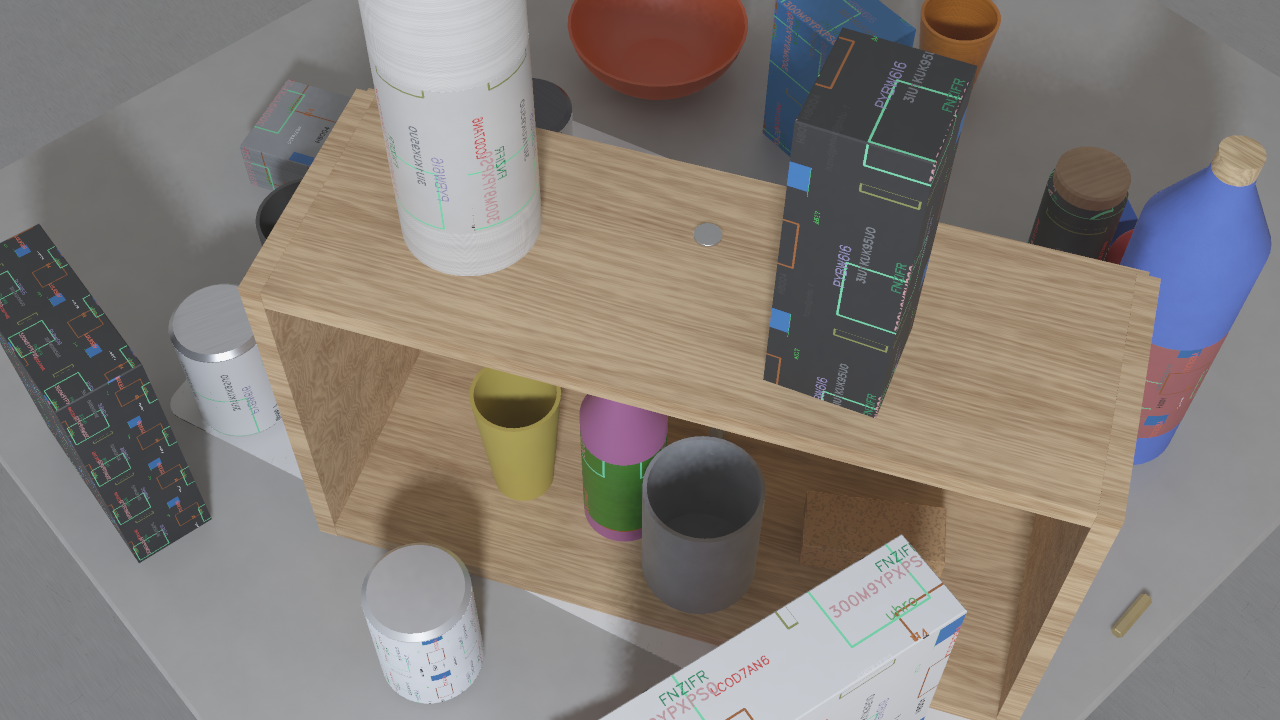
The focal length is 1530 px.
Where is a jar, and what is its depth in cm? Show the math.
Position in the image: (1082, 203)
Edge pixels: (1045, 189), (1121, 214)
Span in the image = sqrt((1121 - 1045)^2 + (214 - 189)^2) = 80 px
Actual span ≈ 6.2 cm
Distance = focal length * actual span / span in the image = 1530 * 6.2 / 80 = 118.6 cm
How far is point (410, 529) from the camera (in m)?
1.155
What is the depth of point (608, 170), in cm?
98.3
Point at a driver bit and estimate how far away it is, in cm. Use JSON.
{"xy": [1131, 615], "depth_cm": 112.4}
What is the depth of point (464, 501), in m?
1.170
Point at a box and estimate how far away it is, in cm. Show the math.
Position in the image: (290, 134)
Edge pixels: (257, 185), (316, 87)
Span in the image = sqrt((316 - 257)^2 + (185 - 87)^2) = 114 px
Actual span ≈ 10.3 cm
Distance = focal length * actual span / span in the image = 1530 * 10.3 / 114 = 138.2 cm
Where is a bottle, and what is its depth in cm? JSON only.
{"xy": [617, 463], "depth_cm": 105.9}
